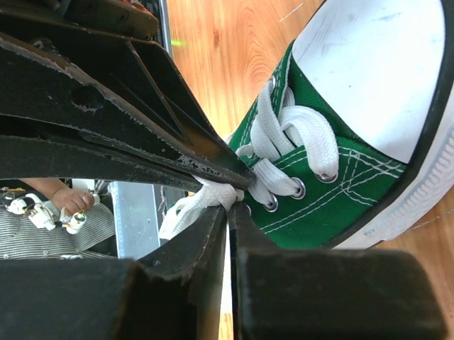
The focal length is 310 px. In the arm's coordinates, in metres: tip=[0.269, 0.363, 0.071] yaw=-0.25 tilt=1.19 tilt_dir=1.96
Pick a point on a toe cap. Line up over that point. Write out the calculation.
Toe cap: pixel (382, 64)
Spot straight below the gripper: (228, 205)
Error right in the picture ≈ 0.072 m
Error up in the picture ≈ 0.053 m
Picture right, in the arm's axes = (cos(yaw), sin(yaw)) = (cos(-0.25), sin(-0.25)) = (0.969, -0.247)
Picture up, in the arm's axes = (-sin(yaw), cos(yaw)) = (0.247, 0.969)
Move = error right * picture right + error up * picture up = 0.072 * (0.969, -0.247) + 0.053 * (0.247, 0.969) = (0.083, 0.034) m
Goal = tip + move = (0.269, 0.363) + (0.083, 0.034) = (0.352, 0.397) m
Distance to move = sqrt(0.083^2 + 0.034^2) = 0.090 m
Lined up before moving (within 0.02 m)? 0.090 >= 0.02, so no
